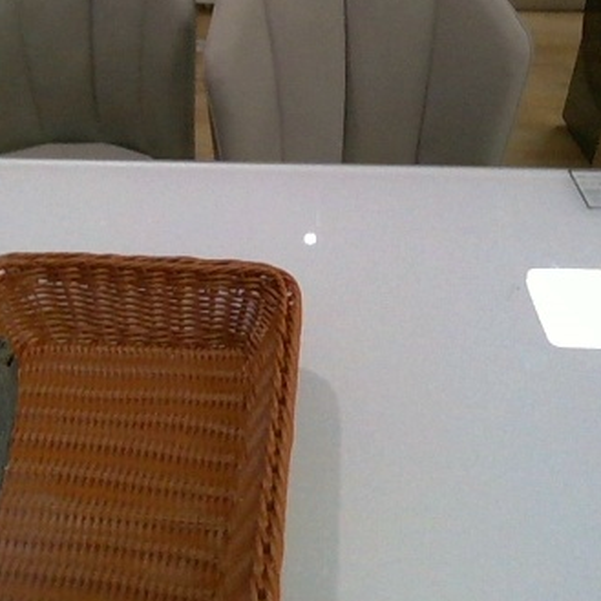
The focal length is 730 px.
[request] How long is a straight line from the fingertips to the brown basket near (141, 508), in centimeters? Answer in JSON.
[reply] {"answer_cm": 38.1}
